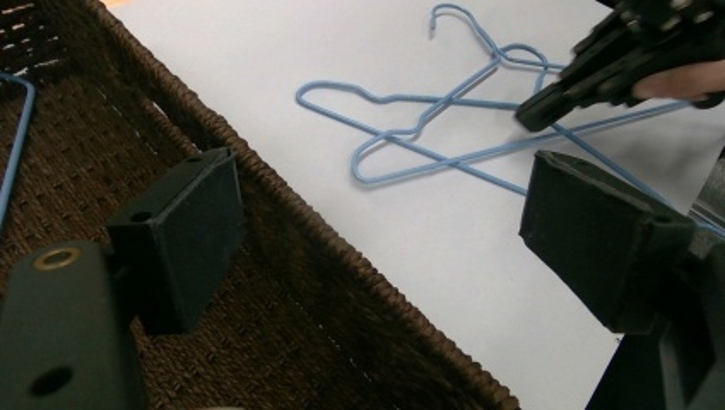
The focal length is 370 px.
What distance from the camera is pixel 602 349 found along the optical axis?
0.774 feet

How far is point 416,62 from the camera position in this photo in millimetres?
364

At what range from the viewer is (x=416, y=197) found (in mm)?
279

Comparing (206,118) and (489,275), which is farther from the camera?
(489,275)

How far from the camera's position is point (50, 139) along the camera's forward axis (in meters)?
0.260

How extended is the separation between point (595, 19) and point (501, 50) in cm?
17.0

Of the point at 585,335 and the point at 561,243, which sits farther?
the point at 585,335

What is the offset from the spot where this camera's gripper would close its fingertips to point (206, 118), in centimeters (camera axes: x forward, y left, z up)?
(3.5, 6.5, 2.9)

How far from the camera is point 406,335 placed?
0.115 m

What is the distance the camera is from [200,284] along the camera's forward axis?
0.266 feet

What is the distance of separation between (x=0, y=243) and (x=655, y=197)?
0.471 meters

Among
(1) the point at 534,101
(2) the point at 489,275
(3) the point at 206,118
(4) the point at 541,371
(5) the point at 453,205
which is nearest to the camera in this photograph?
(3) the point at 206,118

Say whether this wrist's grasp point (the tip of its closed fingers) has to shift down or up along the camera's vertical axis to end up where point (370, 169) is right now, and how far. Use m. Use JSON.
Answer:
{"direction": "up", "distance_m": 0.023}

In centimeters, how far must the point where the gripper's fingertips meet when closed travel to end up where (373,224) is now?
15.5

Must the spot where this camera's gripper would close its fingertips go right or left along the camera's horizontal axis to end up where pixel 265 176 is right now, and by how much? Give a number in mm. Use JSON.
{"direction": "left", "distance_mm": 39}

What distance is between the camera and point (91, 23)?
180 mm

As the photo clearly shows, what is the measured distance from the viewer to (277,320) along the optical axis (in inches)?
8.53

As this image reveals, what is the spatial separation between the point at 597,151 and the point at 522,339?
19.6cm

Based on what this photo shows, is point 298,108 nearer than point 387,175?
No

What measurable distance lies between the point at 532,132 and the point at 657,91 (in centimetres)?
8.5

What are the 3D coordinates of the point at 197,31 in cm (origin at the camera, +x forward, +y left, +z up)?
(34.6, 15.5, 16.3)

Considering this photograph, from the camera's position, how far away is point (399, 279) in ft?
0.796

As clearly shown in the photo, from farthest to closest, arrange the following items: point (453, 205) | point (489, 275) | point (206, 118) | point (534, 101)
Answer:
point (534, 101), point (453, 205), point (489, 275), point (206, 118)

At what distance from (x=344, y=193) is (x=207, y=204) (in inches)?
7.43

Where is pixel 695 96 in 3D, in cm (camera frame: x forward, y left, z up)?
(24.2, -21.9, 7.2)

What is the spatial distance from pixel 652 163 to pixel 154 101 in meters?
0.393

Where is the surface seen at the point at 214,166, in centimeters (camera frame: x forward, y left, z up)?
(8.8, 3.5, 0.9)
